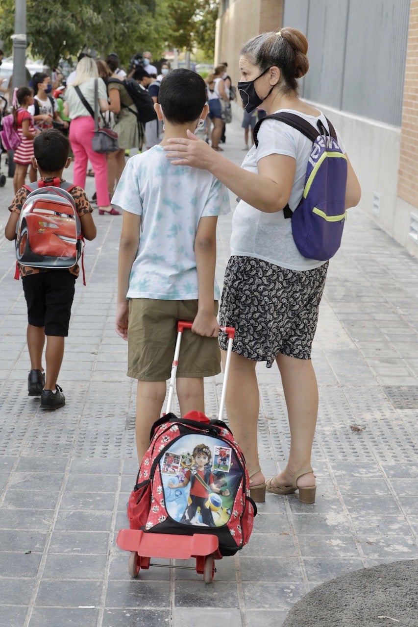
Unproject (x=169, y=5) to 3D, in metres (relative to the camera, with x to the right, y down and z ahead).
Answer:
(-1.69, -13.32, 36.66)

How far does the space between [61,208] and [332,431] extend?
6.65ft

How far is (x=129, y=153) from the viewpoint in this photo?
1766cm

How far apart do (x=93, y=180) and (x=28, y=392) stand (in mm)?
9661

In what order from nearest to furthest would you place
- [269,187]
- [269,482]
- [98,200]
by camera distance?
[269,187], [269,482], [98,200]

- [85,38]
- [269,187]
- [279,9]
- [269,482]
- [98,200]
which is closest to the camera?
[269,187]

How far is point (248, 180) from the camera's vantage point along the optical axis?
3340mm

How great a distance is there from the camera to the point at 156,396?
3672 mm

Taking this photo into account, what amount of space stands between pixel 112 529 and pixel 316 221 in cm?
159

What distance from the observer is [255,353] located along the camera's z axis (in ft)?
12.5

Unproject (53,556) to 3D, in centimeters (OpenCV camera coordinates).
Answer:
(-63, 99, 346)

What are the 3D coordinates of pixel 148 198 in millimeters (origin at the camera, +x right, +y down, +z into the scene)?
(-246, -470, 3471)

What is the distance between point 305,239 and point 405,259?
6358 mm

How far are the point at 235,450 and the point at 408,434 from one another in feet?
6.43

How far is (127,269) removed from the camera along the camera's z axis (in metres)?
3.58

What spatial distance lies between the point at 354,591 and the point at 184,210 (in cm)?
164

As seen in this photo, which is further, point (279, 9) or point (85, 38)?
point (279, 9)

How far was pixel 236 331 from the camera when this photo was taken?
12.6ft

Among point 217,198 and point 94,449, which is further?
point 94,449

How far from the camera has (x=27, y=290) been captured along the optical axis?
509 cm

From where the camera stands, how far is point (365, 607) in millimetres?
3121

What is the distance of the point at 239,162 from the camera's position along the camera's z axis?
17891mm

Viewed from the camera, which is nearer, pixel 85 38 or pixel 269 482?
pixel 269 482
